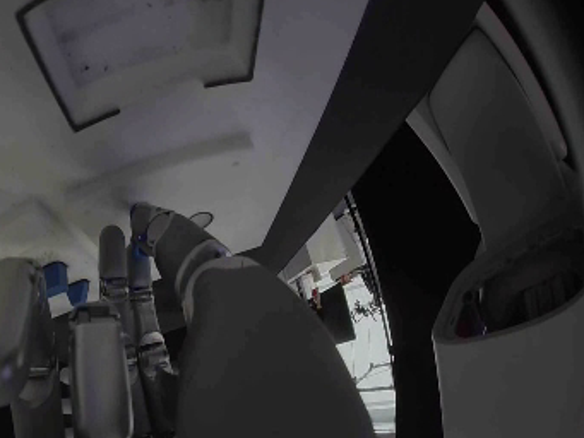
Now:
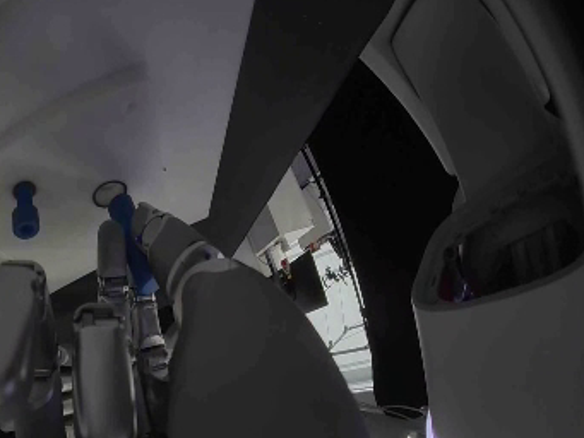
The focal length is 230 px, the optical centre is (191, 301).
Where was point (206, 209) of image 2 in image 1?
[260, 240]
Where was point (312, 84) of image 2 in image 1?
[361, 148]
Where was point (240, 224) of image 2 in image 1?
[285, 254]
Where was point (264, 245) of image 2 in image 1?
[296, 273]
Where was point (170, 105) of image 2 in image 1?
[258, 161]
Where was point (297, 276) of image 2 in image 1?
[326, 307]
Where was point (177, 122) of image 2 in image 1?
[259, 173]
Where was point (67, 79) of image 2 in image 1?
[196, 134]
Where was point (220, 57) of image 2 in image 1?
[299, 131]
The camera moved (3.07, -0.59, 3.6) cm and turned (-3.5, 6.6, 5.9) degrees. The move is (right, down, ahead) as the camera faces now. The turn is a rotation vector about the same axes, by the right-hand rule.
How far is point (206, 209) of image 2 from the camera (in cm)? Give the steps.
Same point in image 1: (260, 240)
Lens distortion: too large to triangulate
Depth by eye ≈ 23.0 cm
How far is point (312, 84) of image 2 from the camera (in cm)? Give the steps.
Same point in image 1: (361, 148)
Lens distortion: too large to triangulate
Depth by eye ≈ 12.0 cm
